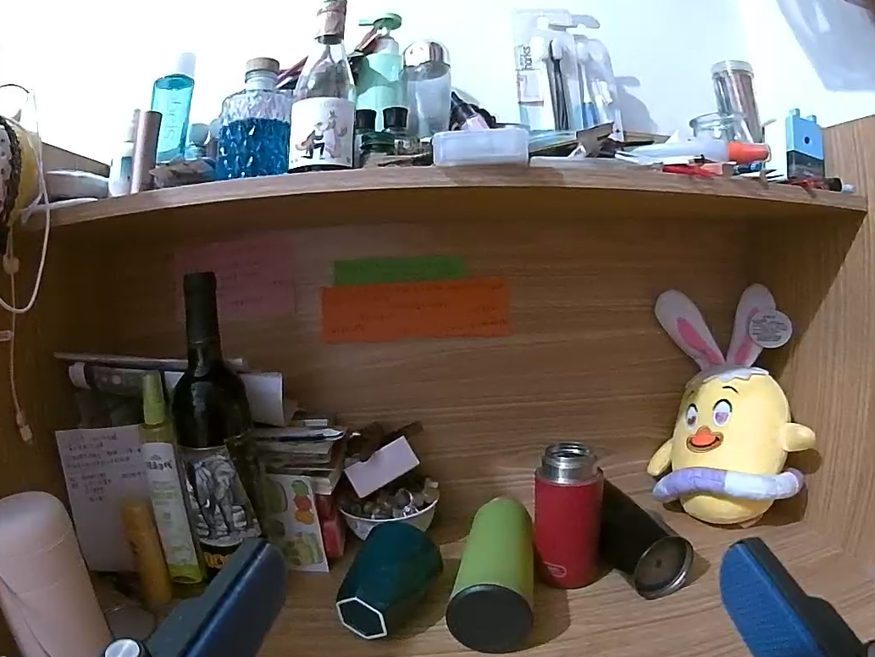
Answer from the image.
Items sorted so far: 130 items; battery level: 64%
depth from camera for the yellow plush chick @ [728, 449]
Close to 50.8 centimetres.

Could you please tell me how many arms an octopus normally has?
Eight arms

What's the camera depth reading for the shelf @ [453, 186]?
I'd estimate 34.1 centimetres.

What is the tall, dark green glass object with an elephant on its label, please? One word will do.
Bottle

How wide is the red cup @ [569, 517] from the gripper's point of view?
Maybe 5.9 centimetres.

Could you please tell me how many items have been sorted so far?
130 items

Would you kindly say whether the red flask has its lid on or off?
Lid off

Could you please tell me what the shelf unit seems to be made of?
The shelf unit seems to be made of wood.

